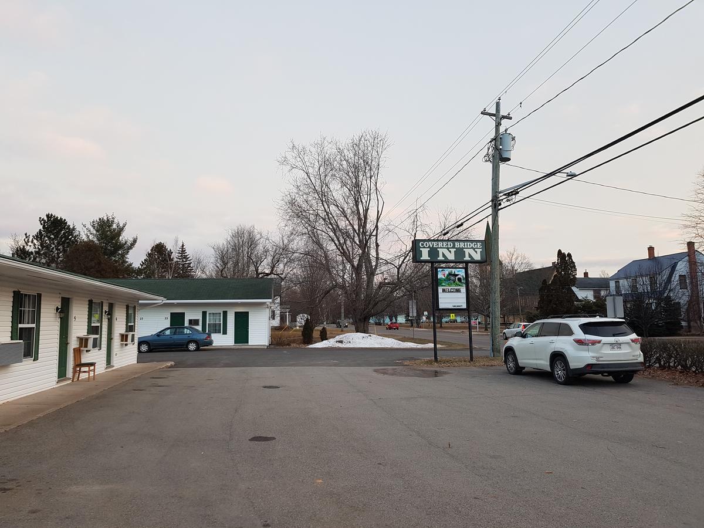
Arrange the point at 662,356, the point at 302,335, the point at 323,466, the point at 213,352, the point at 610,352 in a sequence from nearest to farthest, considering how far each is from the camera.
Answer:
the point at 323,466
the point at 610,352
the point at 662,356
the point at 213,352
the point at 302,335

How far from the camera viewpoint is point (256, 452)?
22.2 ft

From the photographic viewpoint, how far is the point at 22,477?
225 inches

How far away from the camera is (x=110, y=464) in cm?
629

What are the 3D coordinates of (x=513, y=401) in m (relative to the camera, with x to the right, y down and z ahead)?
(3.49, 2.97, 10.91)

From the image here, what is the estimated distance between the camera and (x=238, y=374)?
17484mm

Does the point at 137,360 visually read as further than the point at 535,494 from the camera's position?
Yes

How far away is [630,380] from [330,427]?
9.55 meters

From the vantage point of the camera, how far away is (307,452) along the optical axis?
265 inches

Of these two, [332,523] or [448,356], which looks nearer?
[332,523]

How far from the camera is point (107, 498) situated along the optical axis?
198 inches

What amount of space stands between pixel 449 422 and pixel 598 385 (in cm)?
680

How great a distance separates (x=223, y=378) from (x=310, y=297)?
974 inches

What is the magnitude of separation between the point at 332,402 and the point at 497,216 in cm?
1376

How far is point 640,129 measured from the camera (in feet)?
34.8

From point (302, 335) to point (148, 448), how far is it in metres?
30.4

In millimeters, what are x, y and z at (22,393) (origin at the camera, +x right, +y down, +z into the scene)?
(-7598, 2992, 11625)

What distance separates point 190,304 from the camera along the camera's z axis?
3444 centimetres

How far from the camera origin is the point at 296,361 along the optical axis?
2269cm

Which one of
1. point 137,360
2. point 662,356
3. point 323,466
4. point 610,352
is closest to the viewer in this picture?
point 323,466

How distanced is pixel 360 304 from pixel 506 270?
4587cm

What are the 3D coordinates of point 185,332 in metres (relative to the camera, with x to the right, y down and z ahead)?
(-10.23, 4.19, 30.94)
